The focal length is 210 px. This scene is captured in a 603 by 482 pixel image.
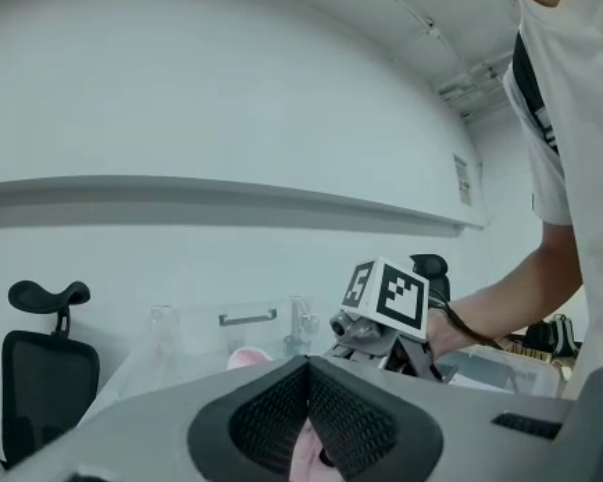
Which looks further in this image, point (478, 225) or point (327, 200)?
point (478, 225)

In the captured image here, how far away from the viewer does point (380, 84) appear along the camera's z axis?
132.4 cm

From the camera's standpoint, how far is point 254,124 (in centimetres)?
85.8

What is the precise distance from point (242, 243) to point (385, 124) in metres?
1.207

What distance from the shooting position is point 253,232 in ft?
3.150

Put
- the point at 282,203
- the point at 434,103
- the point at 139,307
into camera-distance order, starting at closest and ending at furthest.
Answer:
the point at 139,307, the point at 282,203, the point at 434,103

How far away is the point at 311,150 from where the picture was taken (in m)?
0.983

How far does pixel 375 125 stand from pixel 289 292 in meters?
1.154

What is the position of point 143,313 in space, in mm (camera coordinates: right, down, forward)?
(-640, 284, 705)

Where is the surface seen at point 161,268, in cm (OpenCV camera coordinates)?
(-56.9, 10.7, 76.2)

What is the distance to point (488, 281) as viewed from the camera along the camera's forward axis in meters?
1.918

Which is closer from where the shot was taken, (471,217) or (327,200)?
(327,200)

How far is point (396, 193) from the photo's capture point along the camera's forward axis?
1245mm

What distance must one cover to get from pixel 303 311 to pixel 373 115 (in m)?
1.274

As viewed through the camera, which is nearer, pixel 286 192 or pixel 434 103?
pixel 286 192

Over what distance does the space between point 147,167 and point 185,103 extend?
12.43 inches

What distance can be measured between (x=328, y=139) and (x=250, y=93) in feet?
1.442

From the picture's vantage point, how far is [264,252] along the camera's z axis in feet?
3.204

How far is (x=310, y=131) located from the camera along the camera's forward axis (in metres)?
0.992

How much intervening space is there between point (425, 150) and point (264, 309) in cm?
169.2

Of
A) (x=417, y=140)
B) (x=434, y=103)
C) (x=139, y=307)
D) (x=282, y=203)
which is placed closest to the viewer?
(x=139, y=307)

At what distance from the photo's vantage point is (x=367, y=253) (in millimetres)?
1279

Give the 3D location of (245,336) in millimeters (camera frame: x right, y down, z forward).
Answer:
(-167, 283, 574)
